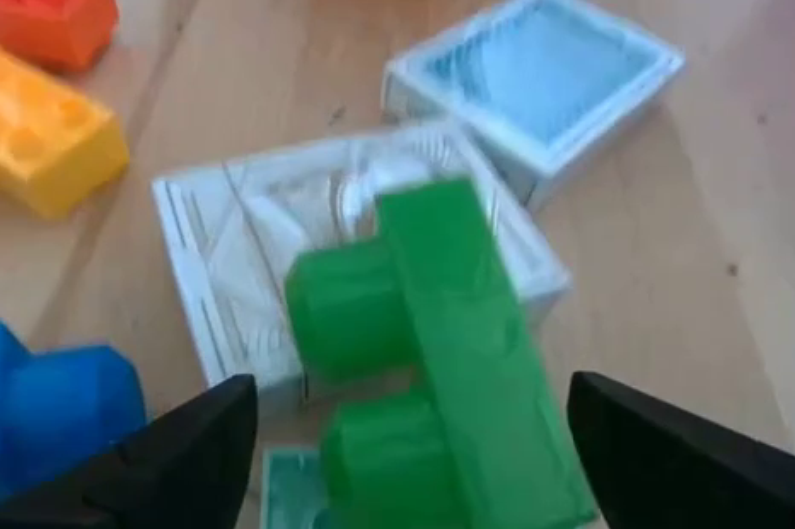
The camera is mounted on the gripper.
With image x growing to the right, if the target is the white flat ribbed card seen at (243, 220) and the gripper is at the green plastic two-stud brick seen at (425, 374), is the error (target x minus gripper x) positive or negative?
Negative

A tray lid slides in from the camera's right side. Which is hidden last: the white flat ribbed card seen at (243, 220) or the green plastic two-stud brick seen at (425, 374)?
The white flat ribbed card

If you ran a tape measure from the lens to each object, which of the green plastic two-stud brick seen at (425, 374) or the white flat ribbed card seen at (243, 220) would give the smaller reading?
The green plastic two-stud brick

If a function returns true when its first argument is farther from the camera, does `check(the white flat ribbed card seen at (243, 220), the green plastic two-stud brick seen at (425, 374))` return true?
Yes

